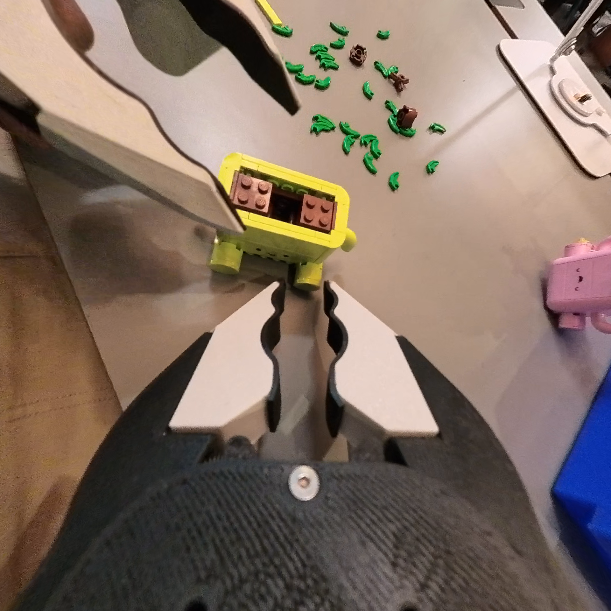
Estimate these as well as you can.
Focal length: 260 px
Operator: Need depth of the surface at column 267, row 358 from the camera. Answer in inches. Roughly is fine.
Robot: Around 3 inches.
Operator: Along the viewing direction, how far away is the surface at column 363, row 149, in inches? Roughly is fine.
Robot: It's roughly 8 inches from the lens.
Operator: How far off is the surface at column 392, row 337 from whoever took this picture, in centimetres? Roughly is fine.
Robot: Roughly 9 centimetres.
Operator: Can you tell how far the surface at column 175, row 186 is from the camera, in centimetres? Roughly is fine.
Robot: Somewhere near 9 centimetres.
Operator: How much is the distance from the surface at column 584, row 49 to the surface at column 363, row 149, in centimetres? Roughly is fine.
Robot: Roughly 415 centimetres in a straight line.
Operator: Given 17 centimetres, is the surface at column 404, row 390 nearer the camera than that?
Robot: yes
